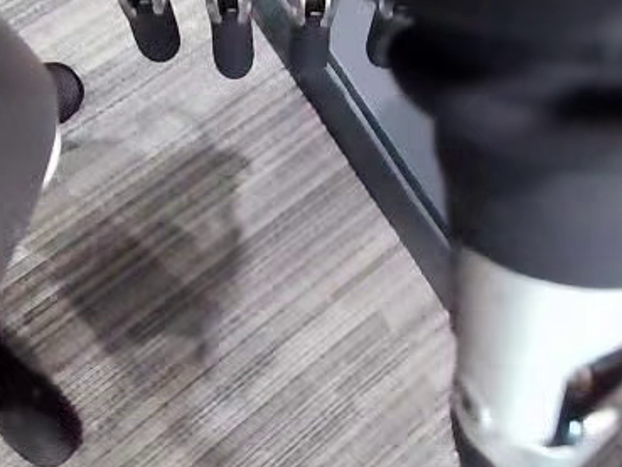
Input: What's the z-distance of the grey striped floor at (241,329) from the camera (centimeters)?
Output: 59.5 cm.
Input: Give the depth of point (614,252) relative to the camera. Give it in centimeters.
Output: 7.8 cm.
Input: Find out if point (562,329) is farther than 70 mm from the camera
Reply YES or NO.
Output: YES.
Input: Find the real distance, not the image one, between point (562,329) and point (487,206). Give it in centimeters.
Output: 3.1 cm.
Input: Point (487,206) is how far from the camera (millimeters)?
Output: 78 mm.
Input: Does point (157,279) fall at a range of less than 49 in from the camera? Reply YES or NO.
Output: YES.
